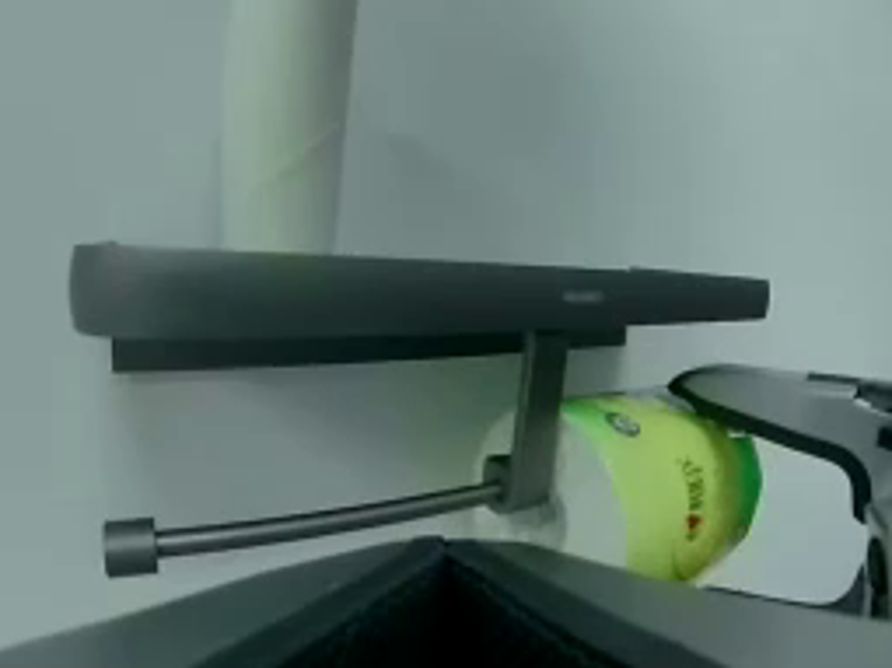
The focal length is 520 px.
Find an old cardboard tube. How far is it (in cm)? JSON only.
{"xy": [288, 89], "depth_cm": 14.4}
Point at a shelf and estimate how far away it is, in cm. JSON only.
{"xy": [411, 299], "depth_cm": 13.8}
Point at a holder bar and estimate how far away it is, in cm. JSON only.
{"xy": [316, 526], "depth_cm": 15.3}
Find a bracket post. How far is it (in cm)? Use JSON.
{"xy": [536, 421], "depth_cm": 18.5}
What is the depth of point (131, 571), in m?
0.122
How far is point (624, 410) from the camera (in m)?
0.201
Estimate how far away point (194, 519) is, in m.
0.202
